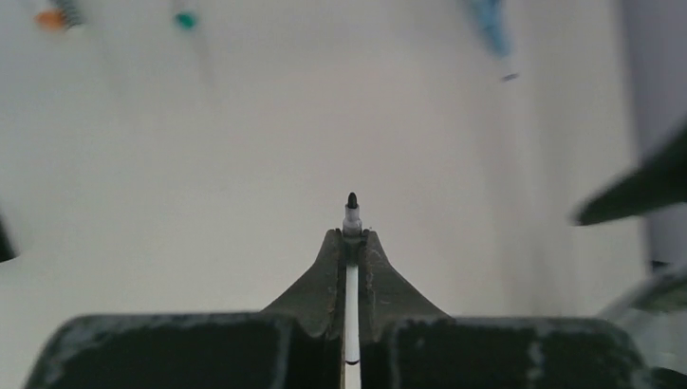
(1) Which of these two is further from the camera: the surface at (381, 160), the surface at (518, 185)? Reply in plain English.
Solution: The surface at (518, 185) is more distant.
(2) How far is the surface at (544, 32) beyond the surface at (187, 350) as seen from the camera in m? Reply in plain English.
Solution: Roughly 0.436 m farther from the camera.
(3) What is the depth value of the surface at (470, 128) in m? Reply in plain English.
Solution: Roughly 0.407 m from the viewpoint.
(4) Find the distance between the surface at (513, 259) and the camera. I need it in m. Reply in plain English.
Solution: I'd say 0.441 m.
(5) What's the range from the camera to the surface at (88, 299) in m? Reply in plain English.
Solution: 0.248 m or so.
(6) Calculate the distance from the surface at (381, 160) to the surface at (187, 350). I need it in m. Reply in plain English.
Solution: Somewhere around 0.326 m.
